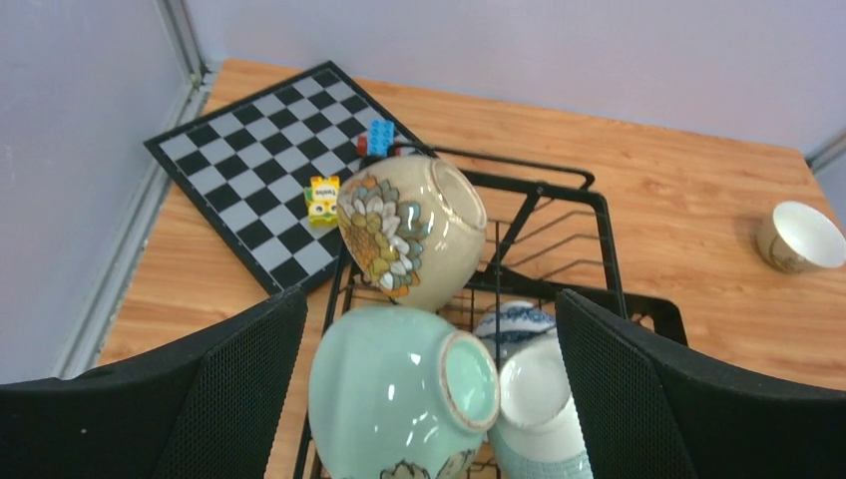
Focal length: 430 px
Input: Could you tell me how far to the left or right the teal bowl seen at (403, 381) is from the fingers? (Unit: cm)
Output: 1.3 centimetres to the left
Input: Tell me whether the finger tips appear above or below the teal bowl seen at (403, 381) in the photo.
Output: above
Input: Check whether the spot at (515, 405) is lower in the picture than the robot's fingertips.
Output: yes
